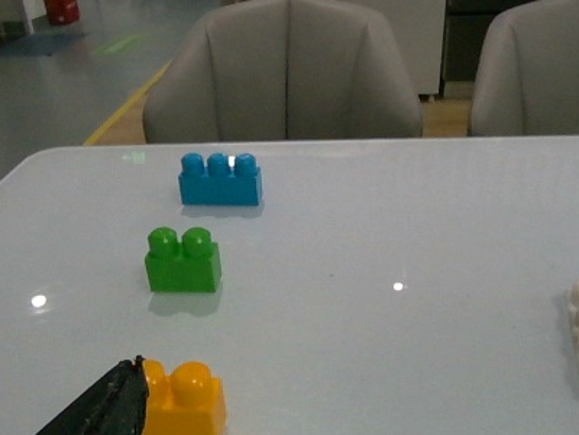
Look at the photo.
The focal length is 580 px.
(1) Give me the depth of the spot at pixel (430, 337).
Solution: roughly 48.2 cm
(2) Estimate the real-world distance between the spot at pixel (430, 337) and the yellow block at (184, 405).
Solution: roughly 21.7 cm
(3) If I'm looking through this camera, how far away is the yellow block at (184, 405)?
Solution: roughly 37.6 cm
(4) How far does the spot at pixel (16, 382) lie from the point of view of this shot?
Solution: roughly 46.6 cm
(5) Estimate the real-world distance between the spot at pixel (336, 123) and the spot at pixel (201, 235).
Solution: roughly 56.5 cm
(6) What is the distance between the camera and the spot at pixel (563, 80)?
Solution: roughly 99.4 cm
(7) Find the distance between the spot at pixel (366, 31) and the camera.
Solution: roughly 100.9 cm
